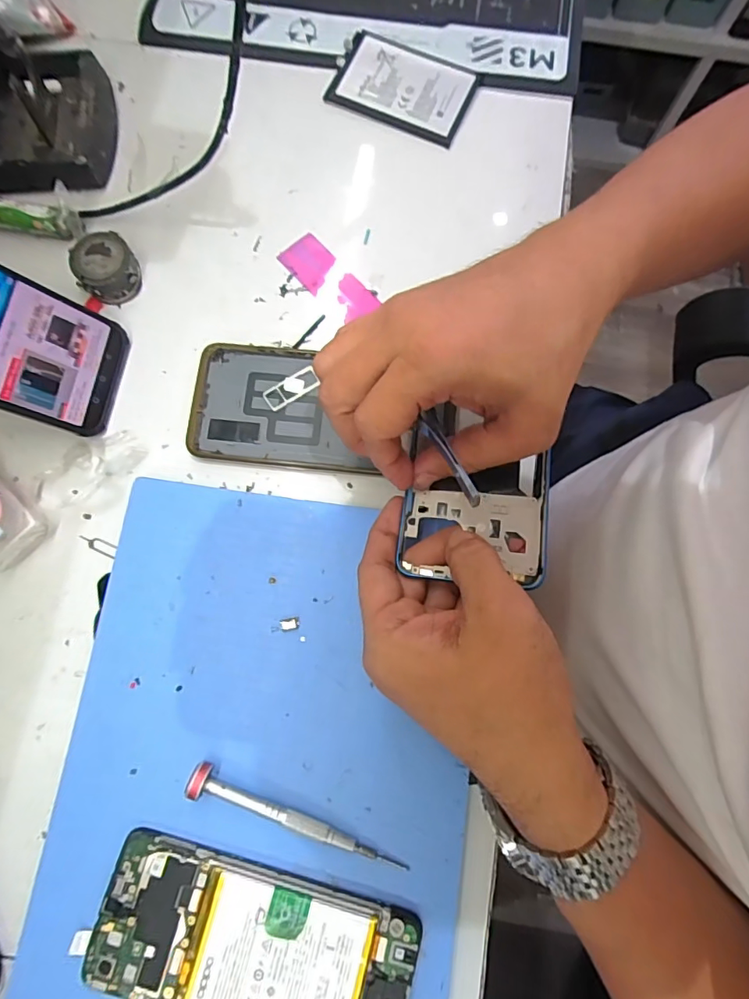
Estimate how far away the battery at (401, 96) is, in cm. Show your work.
Edges: (341, 66), (465, 114)
Physical size parallel to the image plane: about 10.1 cm
Size in pixels = sqrt((465 - 341)^2 + (114 - 66)^2) = 133 px
Focal length: about 500 px
Distance = focal length * physical size / size in pixels = 500 * 10.1 / 133 = 38.0 cm
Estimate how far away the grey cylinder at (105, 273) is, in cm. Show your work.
Edges: (108, 231), (108, 306)
Physical size parallel to the image plane: about 5.0 cm
Size in pixels = 306 - 231 = 75 px
Distance = focal length * physical size / size in pixels = 500 * 5.0 / 75 = 33.3 cm
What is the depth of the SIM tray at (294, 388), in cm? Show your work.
Edges: (266, 403), (315, 375)
Physical size parallel to the image plane: about 3.7 cm
Size in pixels = sqrt((315 - 266)^2 + (403 - 375)^2) = 56 px
Distance = focal length * physical size / size in pixels = 500 * 3.7 / 56 = 33.0 cm
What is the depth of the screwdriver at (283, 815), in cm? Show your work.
Edges: (185, 791), (407, 865)
Physical size parallel to the image plane: about 12.2 cm
Size in pixels = sqrt((407 - 185)^2 + (865 - 791)^2) = 234 px
Distance = focal length * physical size / size in pixels = 500 * 12.2 / 234 = 26.1 cm
